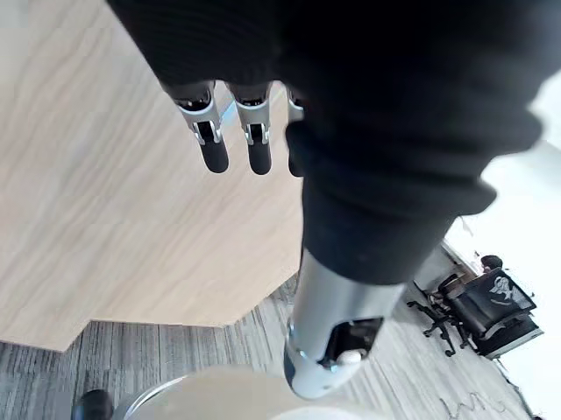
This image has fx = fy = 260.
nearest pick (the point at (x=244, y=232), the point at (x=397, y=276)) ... The point at (x=397, y=276).
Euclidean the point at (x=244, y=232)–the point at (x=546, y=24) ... 0.559 m.
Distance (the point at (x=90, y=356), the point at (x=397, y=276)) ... 0.760 m.
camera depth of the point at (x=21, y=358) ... 0.509 m.
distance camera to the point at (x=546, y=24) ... 0.036 m.
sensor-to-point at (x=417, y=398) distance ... 1.347 m.
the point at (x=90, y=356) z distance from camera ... 0.592 m.
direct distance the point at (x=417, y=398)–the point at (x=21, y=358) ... 1.559 m.
